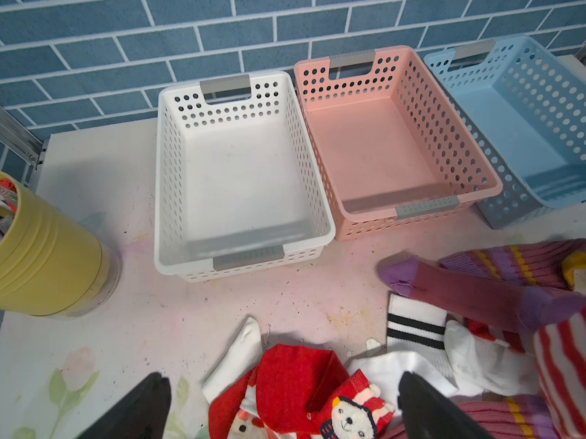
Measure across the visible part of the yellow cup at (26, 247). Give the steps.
Physical size ≈ 12.0 cm
Endpoints: (16, 312), (35, 194)
Apparent size = sqrt((35 - 16)^2 + (312 - 194)^2) = 120 px
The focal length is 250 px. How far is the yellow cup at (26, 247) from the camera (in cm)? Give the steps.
Distance = focal length * physical size / apparent size = 250 * 12.0 / 120 = 25.0 cm
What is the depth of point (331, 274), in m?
0.350
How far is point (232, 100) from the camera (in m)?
0.433
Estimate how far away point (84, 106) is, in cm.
46.0
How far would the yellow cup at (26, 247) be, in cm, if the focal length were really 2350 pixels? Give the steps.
Distance = focal length * physical size / apparent size = 2350 * 12.0 / 120 = 235.0 cm
